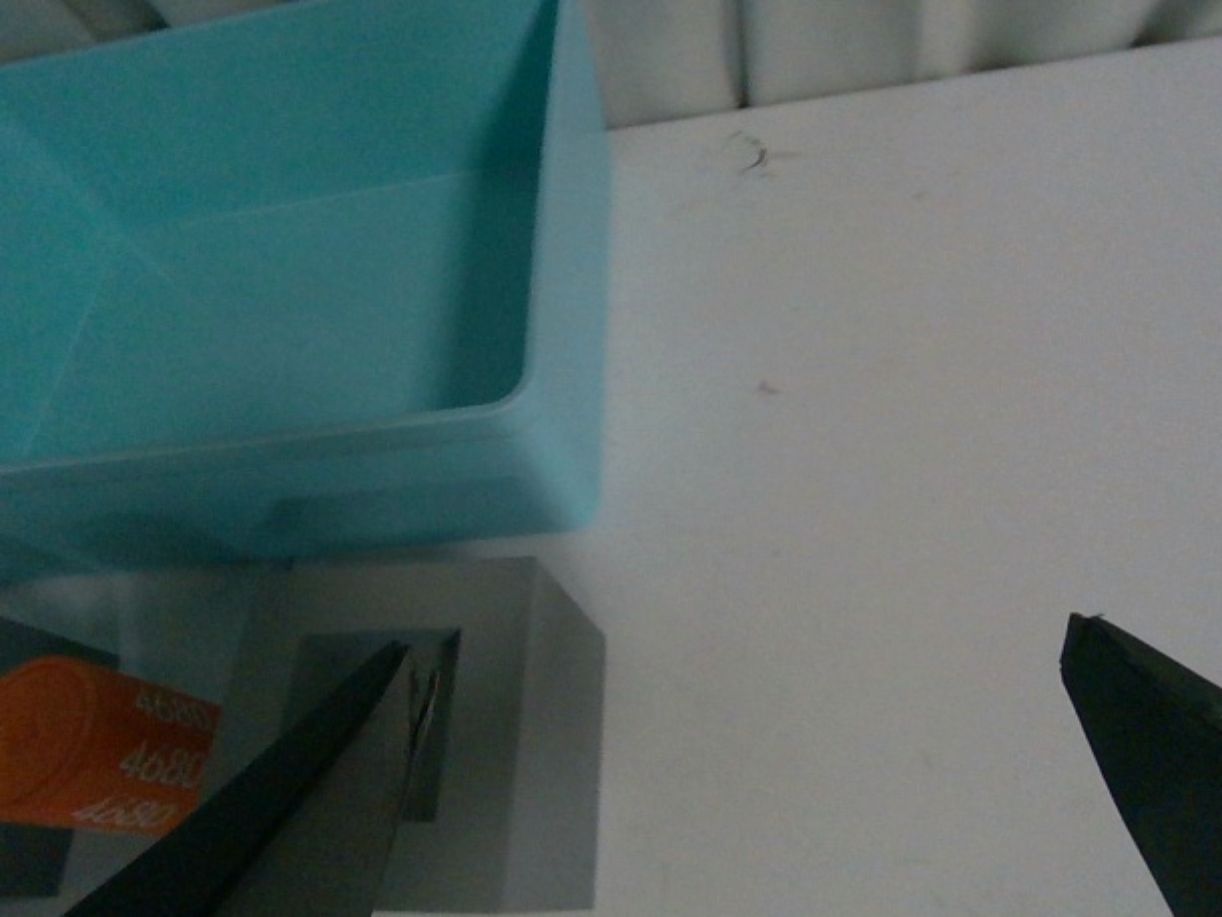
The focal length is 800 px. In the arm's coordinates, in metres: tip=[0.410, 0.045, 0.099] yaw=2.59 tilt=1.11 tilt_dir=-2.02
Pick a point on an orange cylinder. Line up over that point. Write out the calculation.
Orange cylinder: pixel (79, 749)
Spot straight below the gripper: (783, 850)
Error right in the image ≈ -0.193 m
Error up in the image ≈ 0.018 m
Image right, in the arm's axes = (cos(yaw), sin(yaw)) = (cos(2.59), sin(2.59)) = (-0.852, 0.524)
Image up, in the arm's axes = (-sin(yaw), cos(yaw)) = (-0.524, -0.852)
Move = error right × image right + error up × image up = -0.193 × (-0.852, 0.524) + 0.018 × (-0.524, -0.852) = (0.155, -0.116) m
New position = tip + move = (0.410, 0.045) + (0.155, -0.116) = (0.565, -0.071) m
Length of the move = √(0.155² + (-0.116)²) = 0.194 m
Lined up before the move (within 0.02 m)? 0.194 ≥ 0.02, so no
